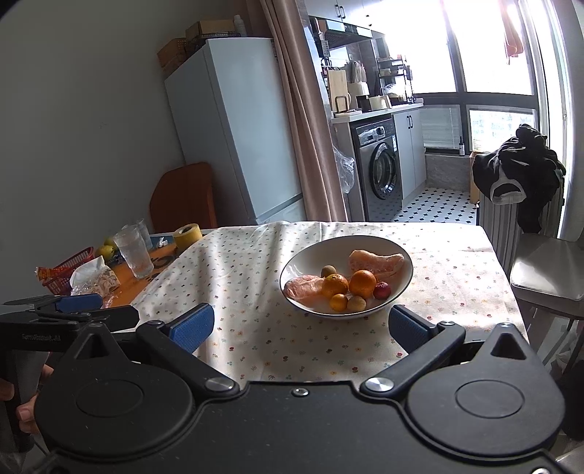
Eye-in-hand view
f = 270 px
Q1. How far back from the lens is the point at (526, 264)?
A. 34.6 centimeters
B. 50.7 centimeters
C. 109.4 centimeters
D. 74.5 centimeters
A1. D

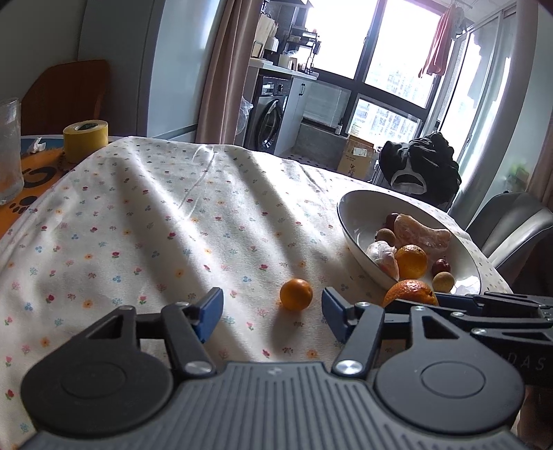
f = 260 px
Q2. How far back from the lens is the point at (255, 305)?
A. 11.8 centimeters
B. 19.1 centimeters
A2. B

